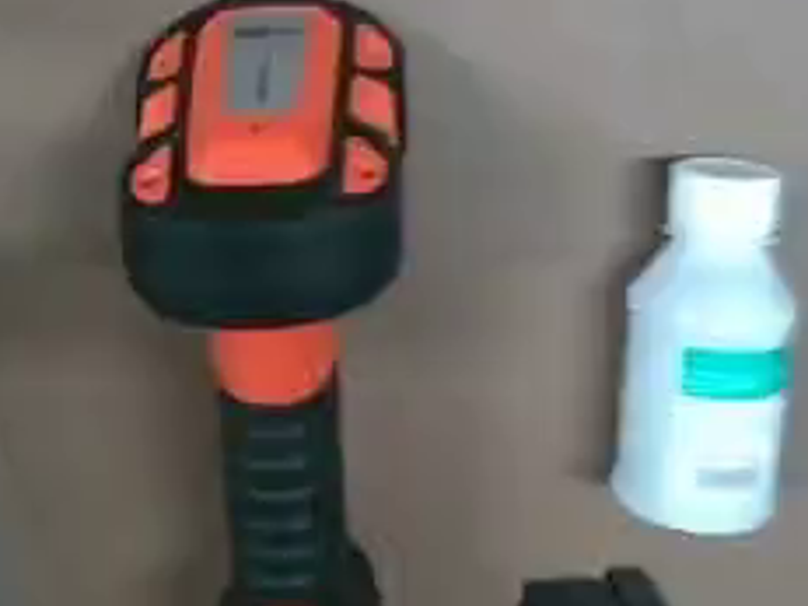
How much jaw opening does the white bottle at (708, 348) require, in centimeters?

4.4 centimetres

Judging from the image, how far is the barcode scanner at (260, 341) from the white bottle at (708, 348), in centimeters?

12.5 centimetres

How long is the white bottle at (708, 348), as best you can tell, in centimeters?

10.4 centimetres

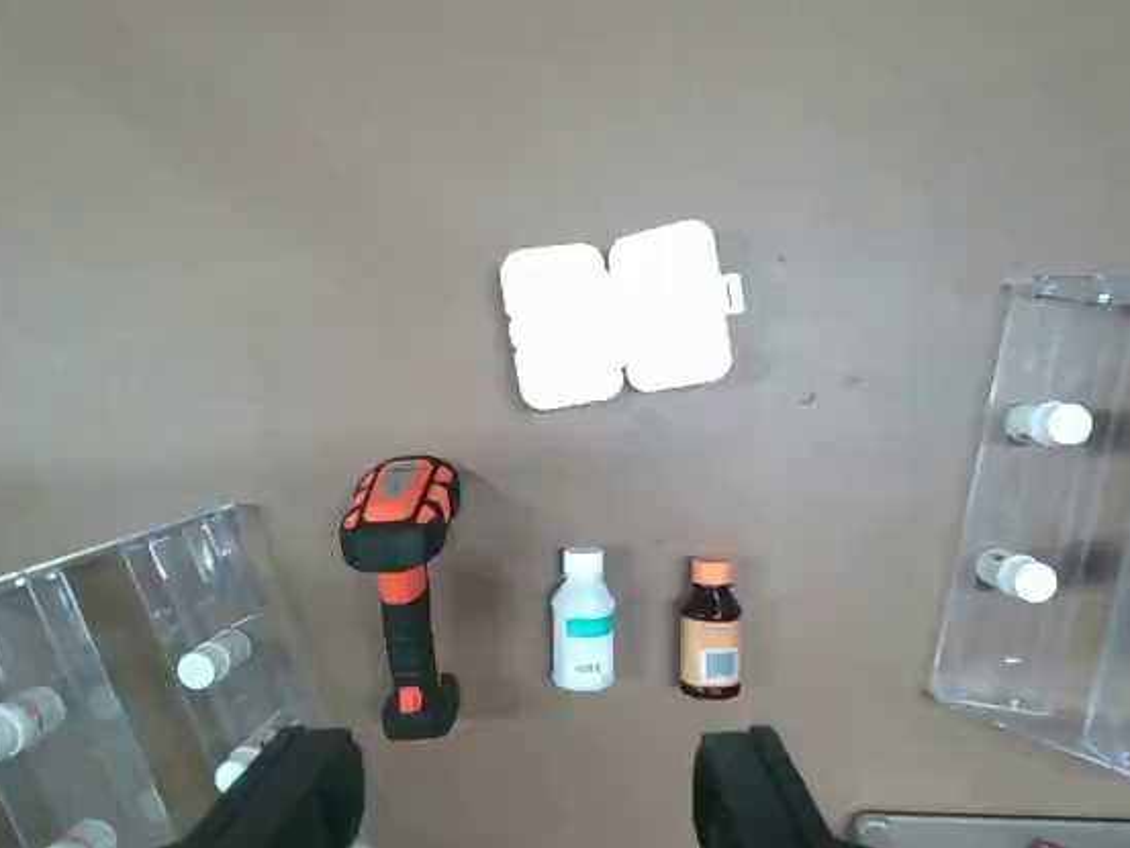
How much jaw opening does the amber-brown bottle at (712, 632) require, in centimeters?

4.5 centimetres

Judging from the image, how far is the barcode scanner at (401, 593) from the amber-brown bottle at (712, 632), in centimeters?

21.6 centimetres

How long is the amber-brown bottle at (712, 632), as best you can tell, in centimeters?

9.9 centimetres

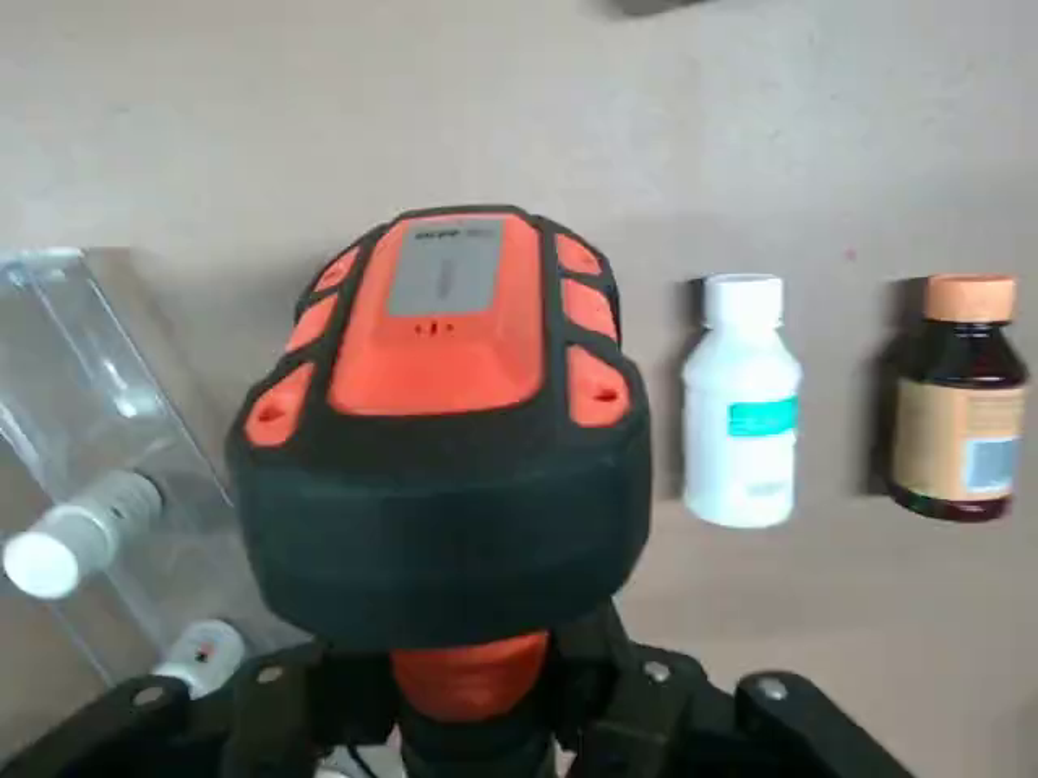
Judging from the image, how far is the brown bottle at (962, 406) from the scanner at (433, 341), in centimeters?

24.1 centimetres

